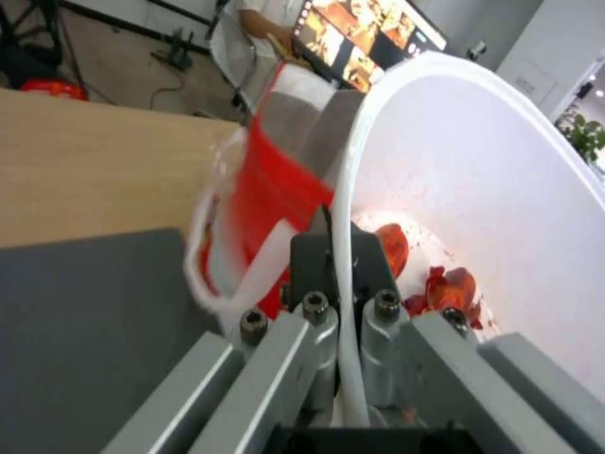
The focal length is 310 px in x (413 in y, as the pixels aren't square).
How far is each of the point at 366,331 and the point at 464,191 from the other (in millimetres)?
156

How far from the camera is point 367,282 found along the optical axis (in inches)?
4.41

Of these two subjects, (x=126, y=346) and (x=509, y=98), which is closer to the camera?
(x=509, y=98)

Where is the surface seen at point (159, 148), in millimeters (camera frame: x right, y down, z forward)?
(-294, -123, 626)

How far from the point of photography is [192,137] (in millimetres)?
708

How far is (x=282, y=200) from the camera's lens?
0.744ft

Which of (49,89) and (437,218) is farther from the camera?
(49,89)

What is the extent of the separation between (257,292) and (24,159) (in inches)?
17.61

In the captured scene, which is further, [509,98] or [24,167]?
[24,167]

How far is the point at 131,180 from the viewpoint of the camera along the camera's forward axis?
0.54m

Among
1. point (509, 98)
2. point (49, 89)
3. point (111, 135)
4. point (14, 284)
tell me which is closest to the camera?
point (509, 98)

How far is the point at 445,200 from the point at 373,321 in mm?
152

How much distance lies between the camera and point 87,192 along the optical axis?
0.47 meters

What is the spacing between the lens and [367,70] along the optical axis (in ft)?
4.42

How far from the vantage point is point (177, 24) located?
2673mm

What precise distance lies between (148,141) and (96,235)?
0.23 meters

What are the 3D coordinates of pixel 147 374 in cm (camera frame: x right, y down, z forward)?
(-19.2, 13.6, 37.5)

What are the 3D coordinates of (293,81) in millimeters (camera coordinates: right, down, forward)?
(-10, -130, 359)

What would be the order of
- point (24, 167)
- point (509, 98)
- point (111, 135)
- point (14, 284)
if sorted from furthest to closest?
1. point (111, 135)
2. point (24, 167)
3. point (14, 284)
4. point (509, 98)

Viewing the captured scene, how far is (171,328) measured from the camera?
424 mm

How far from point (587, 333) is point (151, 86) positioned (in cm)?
256.5

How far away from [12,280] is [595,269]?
1.799 ft

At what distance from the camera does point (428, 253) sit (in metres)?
0.23
